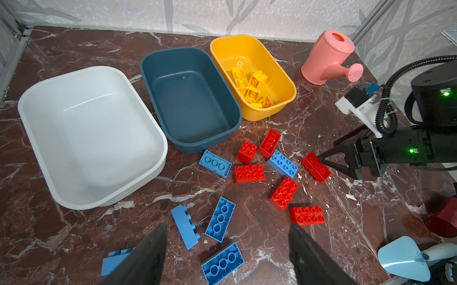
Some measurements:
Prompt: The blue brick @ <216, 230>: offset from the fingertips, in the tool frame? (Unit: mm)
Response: Left: 17 mm, down: 167 mm and forward: 124 mm.

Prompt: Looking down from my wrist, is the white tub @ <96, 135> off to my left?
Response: Yes.

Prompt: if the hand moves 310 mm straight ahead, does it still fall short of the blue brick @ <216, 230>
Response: No.

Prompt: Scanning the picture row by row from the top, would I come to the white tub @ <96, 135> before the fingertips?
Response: Yes.

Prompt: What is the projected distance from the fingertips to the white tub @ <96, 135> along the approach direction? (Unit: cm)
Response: About 23.4 cm.

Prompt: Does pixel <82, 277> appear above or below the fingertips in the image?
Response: Below.

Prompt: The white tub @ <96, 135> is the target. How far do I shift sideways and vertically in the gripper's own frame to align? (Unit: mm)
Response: Left: 261 mm and down: 44 mm.

